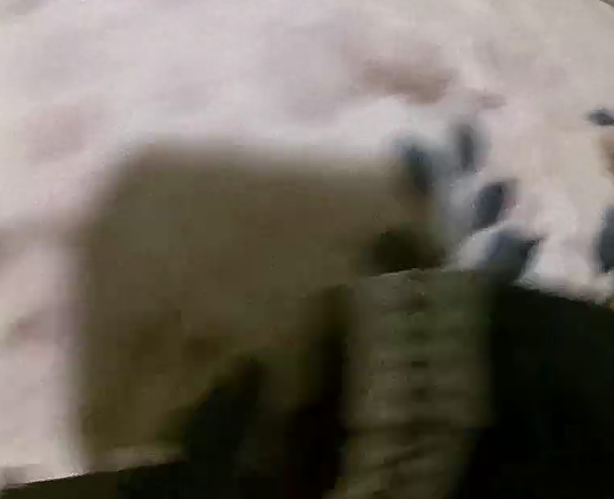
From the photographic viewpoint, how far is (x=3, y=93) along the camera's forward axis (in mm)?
98

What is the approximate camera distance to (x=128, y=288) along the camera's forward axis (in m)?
0.104

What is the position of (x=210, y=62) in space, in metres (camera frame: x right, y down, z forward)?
(-0.025, -0.045, 0.113)

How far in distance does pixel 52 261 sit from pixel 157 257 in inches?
0.97

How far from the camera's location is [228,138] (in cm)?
11.2

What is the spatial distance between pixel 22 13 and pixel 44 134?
0.036 m

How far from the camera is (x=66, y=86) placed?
103mm

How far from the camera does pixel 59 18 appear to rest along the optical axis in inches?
4.08

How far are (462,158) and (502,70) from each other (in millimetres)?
38

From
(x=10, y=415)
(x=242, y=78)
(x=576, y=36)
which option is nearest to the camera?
(x=10, y=415)

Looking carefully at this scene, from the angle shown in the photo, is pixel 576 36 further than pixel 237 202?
Yes

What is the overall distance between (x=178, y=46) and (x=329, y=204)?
5.5 centimetres

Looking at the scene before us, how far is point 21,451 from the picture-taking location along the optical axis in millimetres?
90

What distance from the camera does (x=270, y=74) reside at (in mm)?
117

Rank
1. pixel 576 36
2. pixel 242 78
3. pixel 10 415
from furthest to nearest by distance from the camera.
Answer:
pixel 576 36
pixel 242 78
pixel 10 415

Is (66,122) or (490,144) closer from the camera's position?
(66,122)

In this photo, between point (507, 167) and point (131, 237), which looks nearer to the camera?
point (131, 237)

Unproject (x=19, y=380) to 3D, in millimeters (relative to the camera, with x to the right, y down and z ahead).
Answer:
(-65, 28, 92)

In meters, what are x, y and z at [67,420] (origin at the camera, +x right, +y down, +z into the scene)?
(-0.055, 0.037, 0.095)

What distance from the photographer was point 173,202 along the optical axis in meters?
0.109

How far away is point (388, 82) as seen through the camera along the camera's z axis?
0.415 ft

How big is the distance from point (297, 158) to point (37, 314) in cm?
7.1

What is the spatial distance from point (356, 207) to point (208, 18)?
6.3 cm
